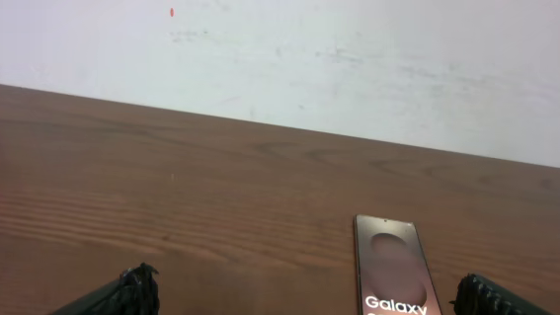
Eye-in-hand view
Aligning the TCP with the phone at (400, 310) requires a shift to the right.
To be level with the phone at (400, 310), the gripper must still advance 5.6 in.
